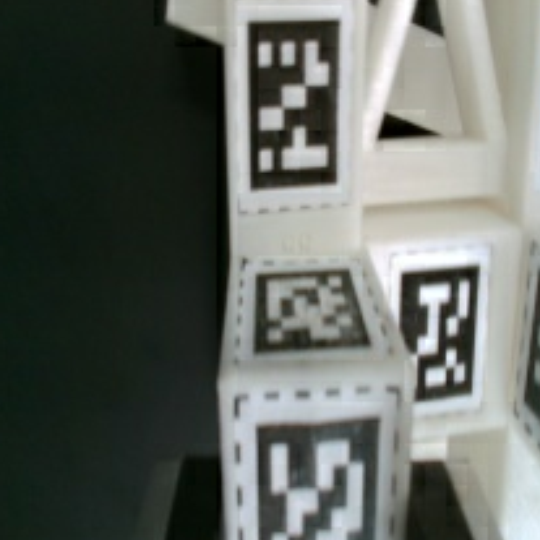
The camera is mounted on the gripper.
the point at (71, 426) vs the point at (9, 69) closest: The point at (9, 69).
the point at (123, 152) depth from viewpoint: 0.188 m.
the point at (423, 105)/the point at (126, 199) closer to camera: The point at (423, 105).
